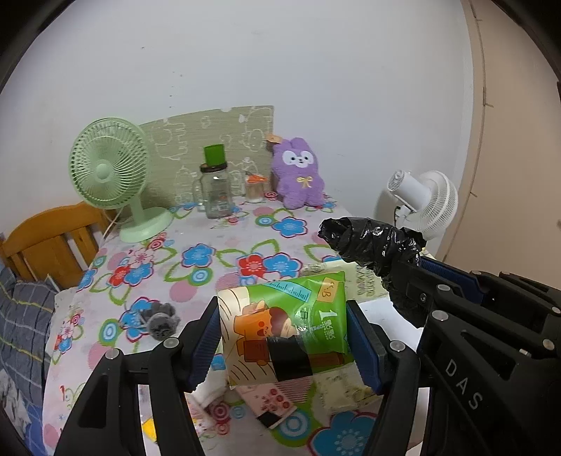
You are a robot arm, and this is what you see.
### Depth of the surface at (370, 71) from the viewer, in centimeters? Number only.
51.4

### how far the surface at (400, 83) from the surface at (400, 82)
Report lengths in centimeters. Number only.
0.6

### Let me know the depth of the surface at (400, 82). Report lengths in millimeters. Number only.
548

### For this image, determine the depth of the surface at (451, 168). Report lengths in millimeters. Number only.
835

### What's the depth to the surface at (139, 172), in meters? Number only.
0.368

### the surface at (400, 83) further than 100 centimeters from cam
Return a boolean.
False

